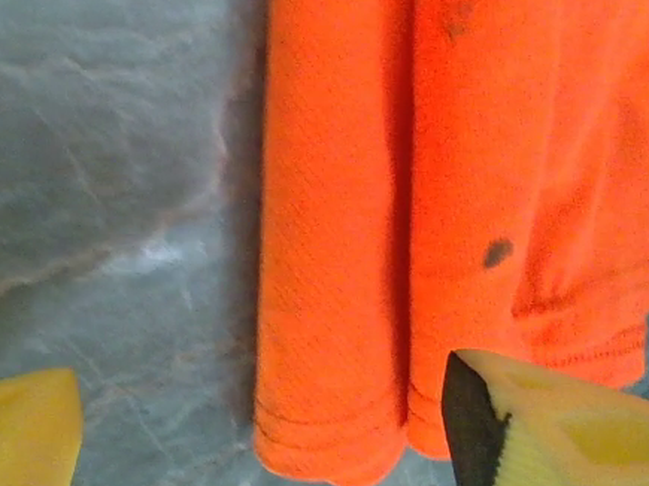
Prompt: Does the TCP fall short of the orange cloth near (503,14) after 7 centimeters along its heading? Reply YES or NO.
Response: NO.

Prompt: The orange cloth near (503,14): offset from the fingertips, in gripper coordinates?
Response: 1.8 inches right / 1.9 inches up / 1.8 inches forward.

